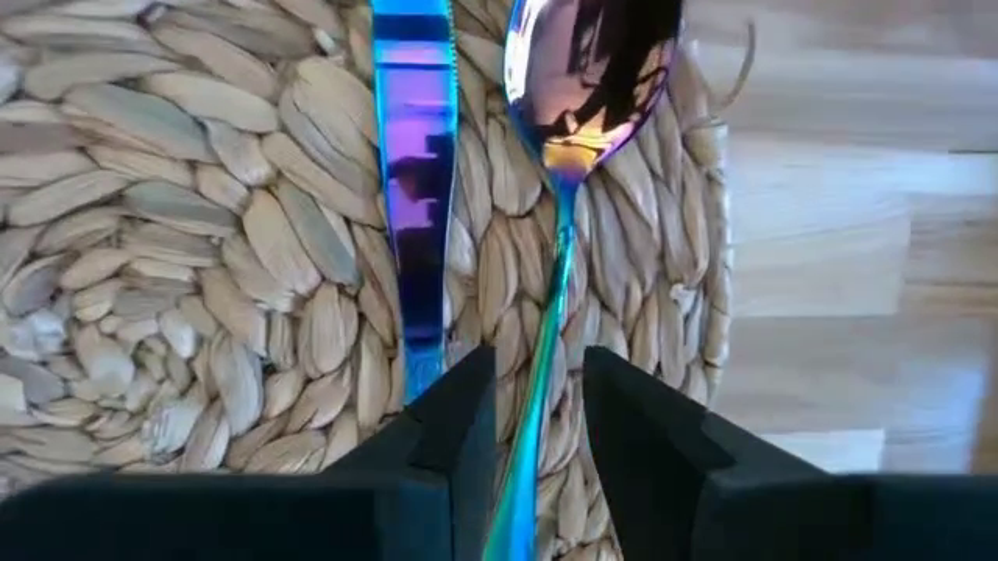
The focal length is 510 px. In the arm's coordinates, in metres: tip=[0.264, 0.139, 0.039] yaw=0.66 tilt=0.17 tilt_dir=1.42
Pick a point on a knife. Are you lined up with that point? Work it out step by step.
Knife: pixel (410, 25)
Spot straight below the gripper: (517, 313)
Gap right in the picture ≈ -0.028 m
Gap up in the picture ≈ 0.075 m
Picture right, in the arm's axes = (cos(yaw), sin(yaw)) = (cos(0.66), sin(0.66)) = (0.790, 0.613)
Picture up, in the arm's axes = (-sin(yaw), cos(yaw)) = (-0.613, 0.790)
Move = gap right * picture right + gap up * picture up = -0.028 * (0.790, 0.613) + 0.075 * (-0.613, 0.790) = (-0.068, 0.042) m
New position = tip + move = (0.264, 0.139) + (-0.068, 0.042) = (0.196, 0.181) m
Distance to move = sqrt((-0.068)^2 + 0.042^2) = 0.080 m
Lined up (within 0.02 m)? 0.080 >= 0.02, so no
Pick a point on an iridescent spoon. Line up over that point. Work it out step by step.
Iridescent spoon: pixel (587, 45)
Spot straight below the gripper: (517, 313)
Gap right in the picture ≈ 0.015 m
Gap up in the picture ≈ 0.070 m
Picture right, in the arm's axes = (cos(yaw), sin(yaw)) = (cos(0.66), sin(0.66)) = (0.790, 0.613)
Picture up, in the arm's axes = (-sin(yaw), cos(yaw)) = (-0.613, 0.790)
Move = gap right * picture right + gap up * picture up = 0.015 * (0.790, 0.613) + 0.070 * (-0.613, 0.790) = (-0.031, 0.064) m
New position = tip + move = (0.264, 0.139) + (-0.031, 0.064) = (0.233, 0.203) m
Distance to move = sqrt((-0.031)^2 + 0.064^2) = 0.071 m
Lined up before the move (within 0.02 m)? 0.071 >= 0.02, so no
